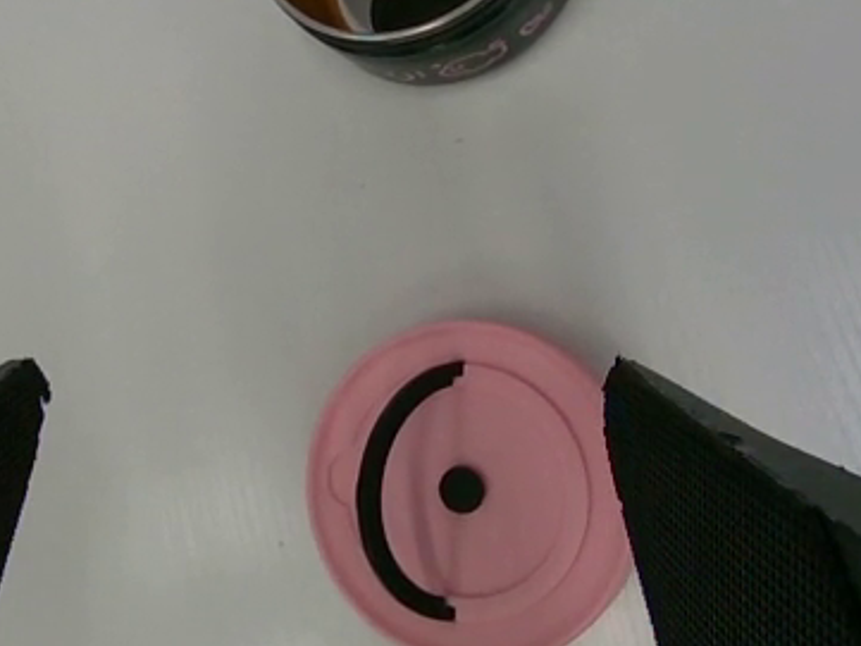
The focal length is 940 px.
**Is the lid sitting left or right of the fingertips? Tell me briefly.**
right

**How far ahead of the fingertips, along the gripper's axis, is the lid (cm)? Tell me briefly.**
Around 5.5 centimeters forward.

